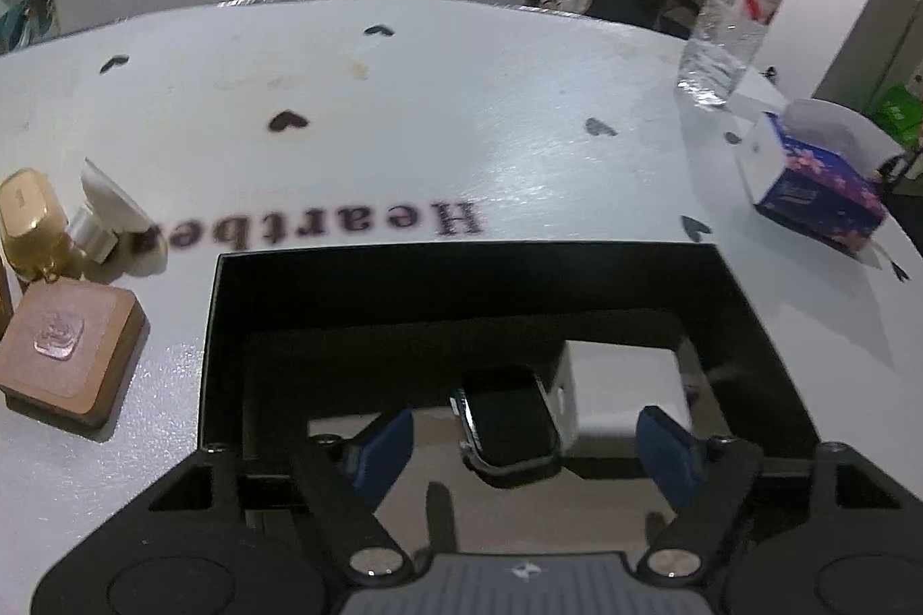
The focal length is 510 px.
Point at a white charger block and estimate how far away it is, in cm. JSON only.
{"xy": [602, 385], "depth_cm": 19.4}
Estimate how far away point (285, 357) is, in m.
0.181
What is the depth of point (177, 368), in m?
0.178
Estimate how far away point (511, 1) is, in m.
1.029
